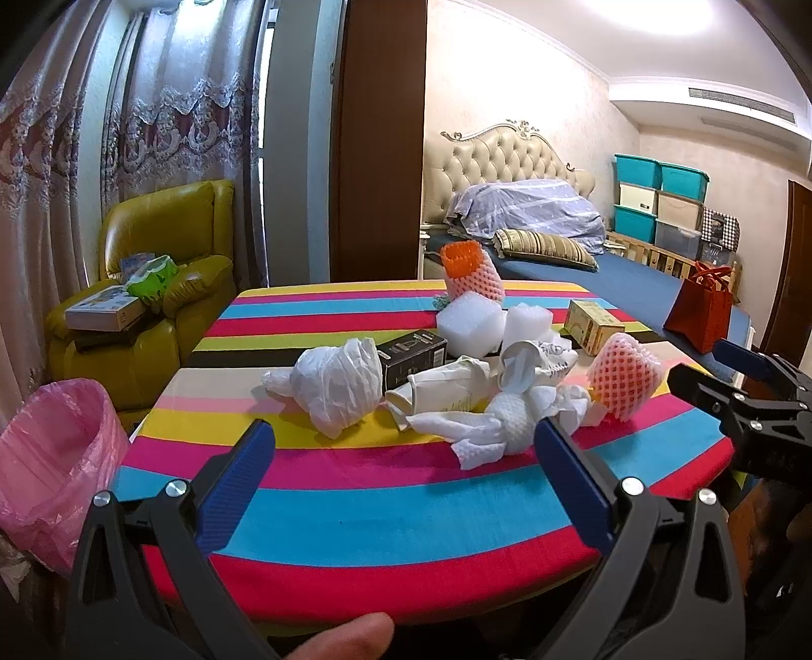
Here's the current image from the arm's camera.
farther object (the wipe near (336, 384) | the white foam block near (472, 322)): the white foam block
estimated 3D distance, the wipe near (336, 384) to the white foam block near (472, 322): 17.1 cm
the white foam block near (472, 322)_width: 7.4 cm
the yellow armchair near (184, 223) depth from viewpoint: 119.7 cm
